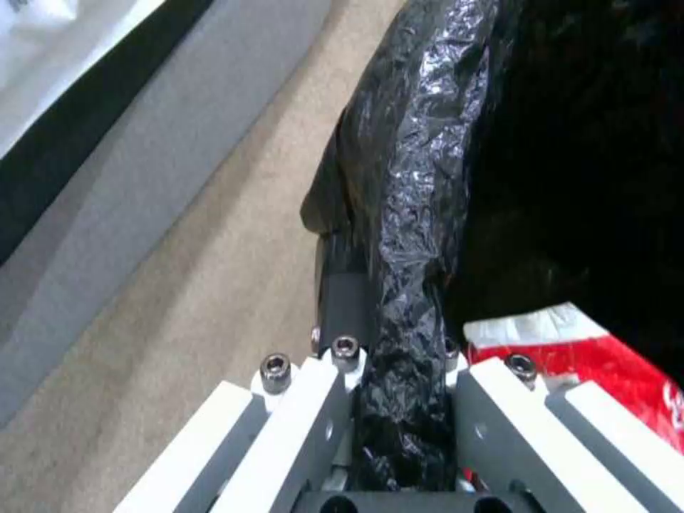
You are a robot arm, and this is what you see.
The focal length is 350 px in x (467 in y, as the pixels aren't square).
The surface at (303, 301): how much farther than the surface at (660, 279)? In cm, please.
29.3cm
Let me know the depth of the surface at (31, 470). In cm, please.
40.8cm
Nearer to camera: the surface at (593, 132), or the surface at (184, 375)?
the surface at (593, 132)
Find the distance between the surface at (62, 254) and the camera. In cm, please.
39.6cm
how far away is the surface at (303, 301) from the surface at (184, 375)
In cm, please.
17.0cm
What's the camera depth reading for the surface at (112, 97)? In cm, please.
34.6cm
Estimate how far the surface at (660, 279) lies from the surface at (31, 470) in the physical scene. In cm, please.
61.6cm
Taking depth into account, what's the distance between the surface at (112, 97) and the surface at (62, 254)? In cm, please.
15.6cm
